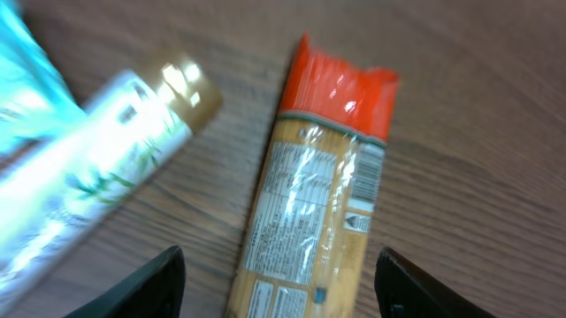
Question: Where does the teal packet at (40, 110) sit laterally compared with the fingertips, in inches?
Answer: For the teal packet at (40, 110): 4.8 in to the left.

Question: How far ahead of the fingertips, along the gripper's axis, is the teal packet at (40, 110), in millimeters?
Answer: Estimated 67 mm.

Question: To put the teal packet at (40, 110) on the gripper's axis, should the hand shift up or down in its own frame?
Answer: In gripper coordinates, the vertical direction toward the teal packet at (40, 110) is up.

